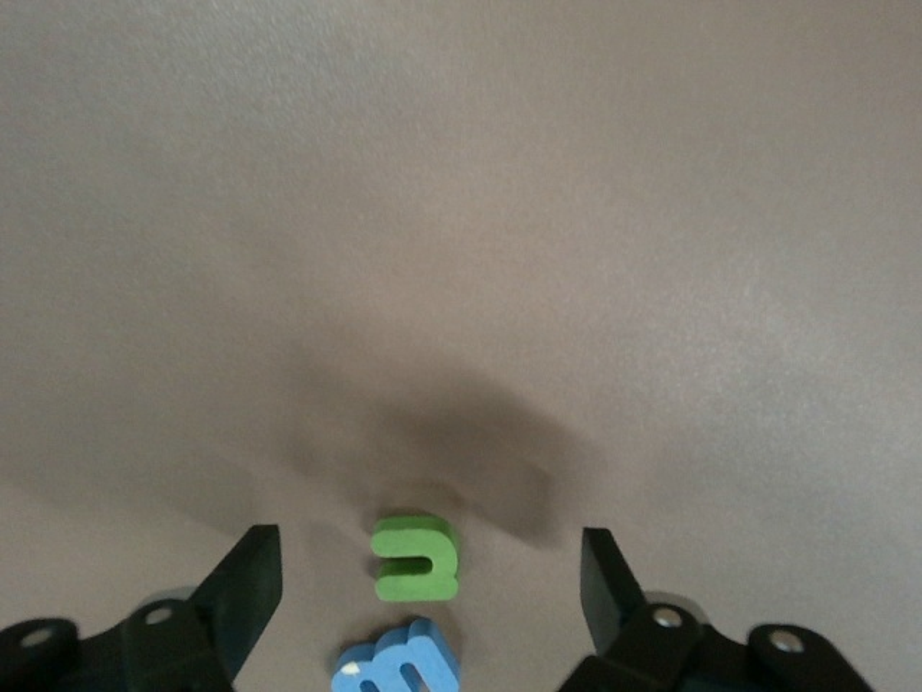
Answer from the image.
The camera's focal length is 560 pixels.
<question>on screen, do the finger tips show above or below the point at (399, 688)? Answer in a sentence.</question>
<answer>In the 2D image, the finger tips are above the point at (399, 688).</answer>
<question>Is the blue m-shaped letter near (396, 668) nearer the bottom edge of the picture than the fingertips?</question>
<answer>Yes.</answer>
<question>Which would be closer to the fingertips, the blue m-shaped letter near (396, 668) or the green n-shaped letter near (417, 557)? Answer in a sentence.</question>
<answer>Closest is the green n-shaped letter.</answer>
